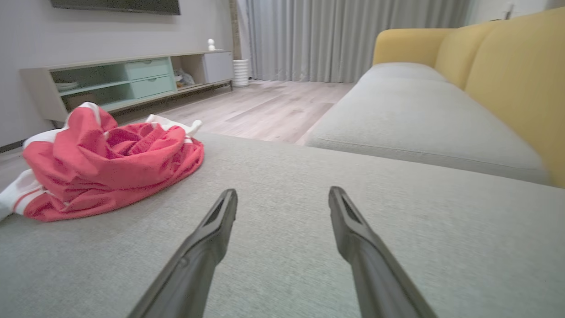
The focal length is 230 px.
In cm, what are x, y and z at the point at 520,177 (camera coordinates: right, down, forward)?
(50.9, 3.8, 46.7)

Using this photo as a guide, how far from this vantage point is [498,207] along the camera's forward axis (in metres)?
0.261

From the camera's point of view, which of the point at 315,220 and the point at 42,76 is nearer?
the point at 315,220

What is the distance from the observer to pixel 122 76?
191.6cm

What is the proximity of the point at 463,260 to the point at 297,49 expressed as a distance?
3893 millimetres

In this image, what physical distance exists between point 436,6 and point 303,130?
2.637 meters

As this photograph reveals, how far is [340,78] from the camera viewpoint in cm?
356.7

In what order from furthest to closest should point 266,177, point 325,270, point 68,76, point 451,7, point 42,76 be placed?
point 451,7 > point 68,76 > point 42,76 > point 266,177 > point 325,270

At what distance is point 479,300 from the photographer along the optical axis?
0.161 m

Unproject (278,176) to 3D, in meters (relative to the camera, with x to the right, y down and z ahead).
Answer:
(-0.006, 0.026, 0.336)

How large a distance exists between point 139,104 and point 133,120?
1.706ft

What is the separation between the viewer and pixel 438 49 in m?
2.244

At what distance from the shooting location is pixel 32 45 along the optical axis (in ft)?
5.027

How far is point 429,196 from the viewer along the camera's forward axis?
28.2 centimetres

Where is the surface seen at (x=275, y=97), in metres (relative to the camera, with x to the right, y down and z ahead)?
(-0.083, -0.717, 2.726)

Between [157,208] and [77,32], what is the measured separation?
2358 millimetres

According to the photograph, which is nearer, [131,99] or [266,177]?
[266,177]

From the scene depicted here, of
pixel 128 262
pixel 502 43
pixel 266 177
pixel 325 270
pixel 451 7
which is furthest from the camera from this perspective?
pixel 451 7

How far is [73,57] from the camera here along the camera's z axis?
5.843 ft

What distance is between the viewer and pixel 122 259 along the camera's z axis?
0.215 meters

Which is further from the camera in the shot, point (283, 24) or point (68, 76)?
point (283, 24)

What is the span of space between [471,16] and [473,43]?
1.829 m

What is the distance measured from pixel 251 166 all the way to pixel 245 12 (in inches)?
161.77
